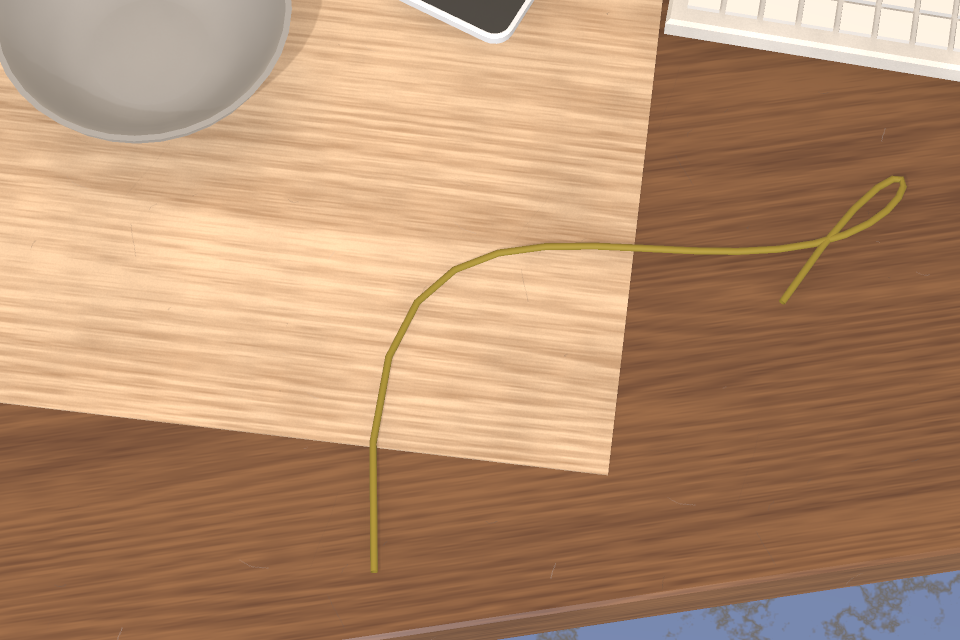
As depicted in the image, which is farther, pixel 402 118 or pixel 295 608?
pixel 402 118

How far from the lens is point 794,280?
1.35m

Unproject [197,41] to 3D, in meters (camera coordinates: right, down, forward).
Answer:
(-0.141, -0.139, 1.404)

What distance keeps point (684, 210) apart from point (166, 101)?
26.1cm

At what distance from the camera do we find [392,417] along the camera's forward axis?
4.339 feet

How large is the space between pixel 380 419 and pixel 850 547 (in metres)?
0.23

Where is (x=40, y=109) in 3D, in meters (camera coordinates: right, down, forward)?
(-0.209, -0.100, 1.341)

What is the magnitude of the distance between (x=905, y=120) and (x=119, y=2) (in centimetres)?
39.7

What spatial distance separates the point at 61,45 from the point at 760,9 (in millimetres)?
348

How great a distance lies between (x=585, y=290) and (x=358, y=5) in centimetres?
19.4

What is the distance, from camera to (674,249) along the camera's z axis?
1357 millimetres

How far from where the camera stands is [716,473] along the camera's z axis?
1.31 metres

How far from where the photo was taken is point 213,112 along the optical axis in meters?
1.37

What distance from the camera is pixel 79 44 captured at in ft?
4.60

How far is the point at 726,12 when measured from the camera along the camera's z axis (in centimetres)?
140.1

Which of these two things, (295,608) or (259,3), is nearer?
(295,608)

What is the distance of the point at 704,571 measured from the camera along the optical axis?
4.238 ft

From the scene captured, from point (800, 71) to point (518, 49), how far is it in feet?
0.46

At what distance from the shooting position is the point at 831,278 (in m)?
1.36

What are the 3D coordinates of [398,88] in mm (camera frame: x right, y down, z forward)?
(-40, -115, 1398)

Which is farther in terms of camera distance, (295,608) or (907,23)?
(907,23)
